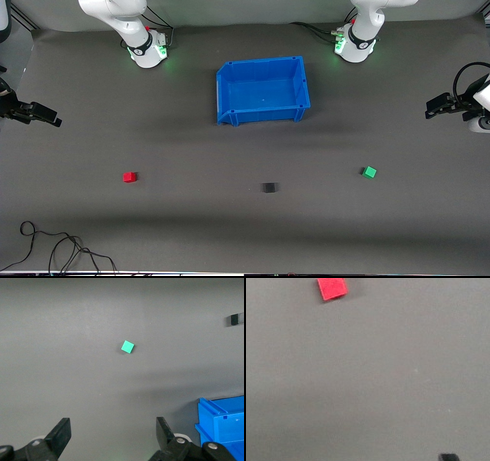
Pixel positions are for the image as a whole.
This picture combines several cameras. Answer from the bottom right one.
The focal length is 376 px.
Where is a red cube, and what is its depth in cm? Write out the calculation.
Position in the image: (331, 285)
Edge pixels: (319, 289), (346, 282)
Size in the image = √((346 - 319)² + (289 - 282)²) = 28 px
Physical size ≈ 4.3 cm
Distance = focal length · physical size / size in the image = 376 · 4.3 / 28 = 57.7 cm
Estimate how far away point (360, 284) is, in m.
0.576
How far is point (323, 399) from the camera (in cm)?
60.5
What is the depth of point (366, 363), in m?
0.594
